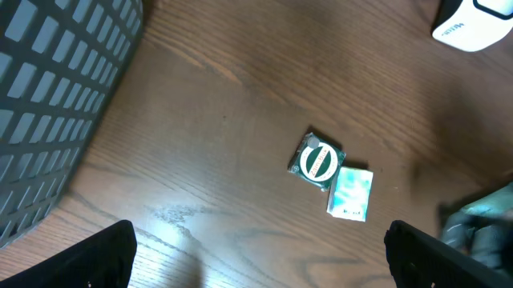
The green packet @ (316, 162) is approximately 65 mm in width.
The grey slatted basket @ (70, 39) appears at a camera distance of 210 mm.
